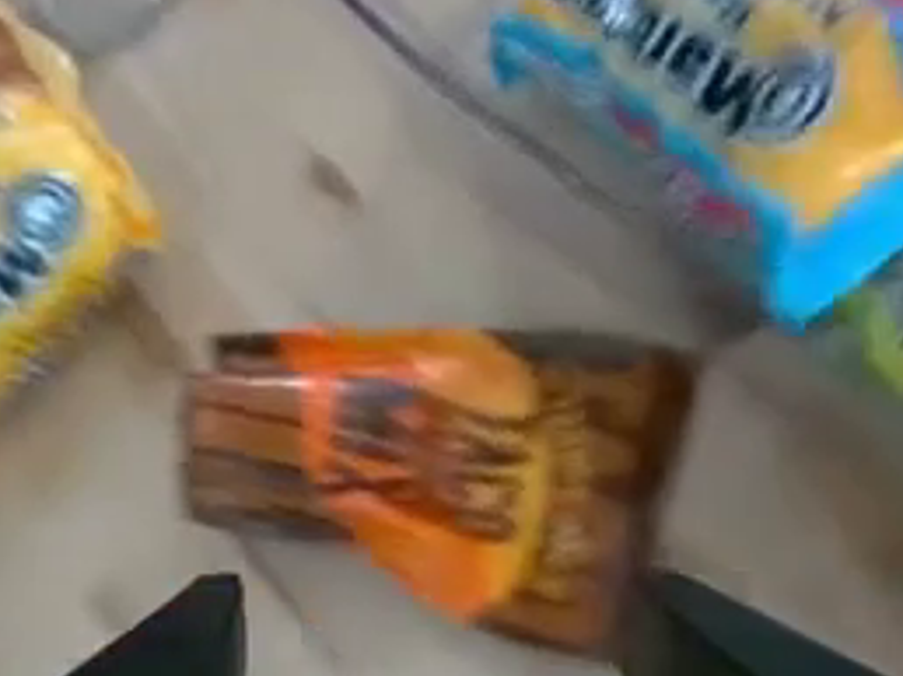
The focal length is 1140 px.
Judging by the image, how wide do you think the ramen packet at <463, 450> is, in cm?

6.3 cm

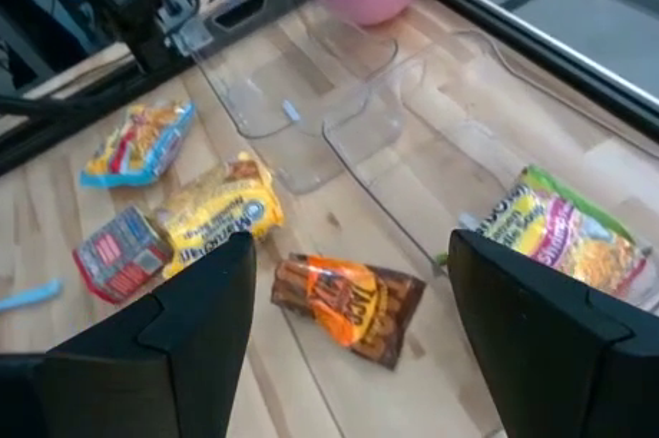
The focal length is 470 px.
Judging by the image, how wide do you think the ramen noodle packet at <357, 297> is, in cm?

6.4 cm

